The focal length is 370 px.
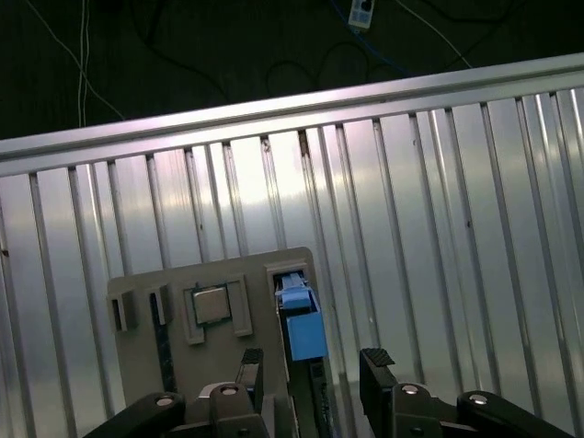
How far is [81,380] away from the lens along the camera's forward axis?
36.3 centimetres

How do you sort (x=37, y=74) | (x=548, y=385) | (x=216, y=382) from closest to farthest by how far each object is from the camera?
(x=216, y=382), (x=548, y=385), (x=37, y=74)

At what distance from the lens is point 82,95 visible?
119.5 centimetres

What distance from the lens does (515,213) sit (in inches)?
15.48

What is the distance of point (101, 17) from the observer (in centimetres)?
120.6

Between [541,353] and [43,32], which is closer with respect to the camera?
[541,353]

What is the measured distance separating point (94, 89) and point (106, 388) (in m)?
1.13

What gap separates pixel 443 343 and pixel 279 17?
3.894 ft

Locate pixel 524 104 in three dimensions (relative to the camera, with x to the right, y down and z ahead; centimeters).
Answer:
(25.4, -12.5, 39.8)

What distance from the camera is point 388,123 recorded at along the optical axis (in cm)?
39.1

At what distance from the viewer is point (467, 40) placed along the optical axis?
1279 millimetres

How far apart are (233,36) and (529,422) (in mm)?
1329

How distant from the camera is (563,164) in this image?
0.40m

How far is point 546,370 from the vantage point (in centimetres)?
38.7

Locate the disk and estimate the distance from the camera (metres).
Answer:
(301, 329), 0.216 metres

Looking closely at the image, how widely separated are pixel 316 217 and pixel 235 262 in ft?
0.32

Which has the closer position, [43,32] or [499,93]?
[499,93]

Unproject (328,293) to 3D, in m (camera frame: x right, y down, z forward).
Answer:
(0.038, 0.077, 0.380)
